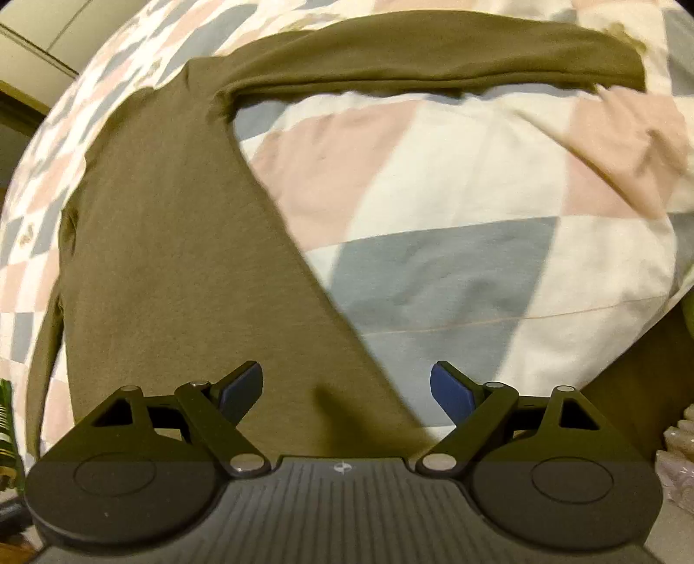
How long would a straight line from the surface at (x=218, y=213) to the surface at (x=78, y=305) be?
About 27.0 cm

Measure how much further back the surface at (x=153, y=114) is relative to the surface at (x=218, y=213).
About 10.4 cm

Range to the surface at (x=521, y=287)?
About 17.8 cm

I need the actual distance from the surface at (x=521, y=287) to the surface at (x=190, y=309), not the on-screen one.
About 24.2 cm

Please tell me the depth of the surface at (x=592, y=247) as seen from the camera.
About 16.8 cm

Find the distance between the surface at (x=190, y=309) and the camera.
About 24.0 cm

If I'm looking through this camera, how far away is the surface at (x=78, y=305)?
About 31.8 cm

How far is the surface at (x=437, y=247) from where the picture was taken?
About 19.5 cm

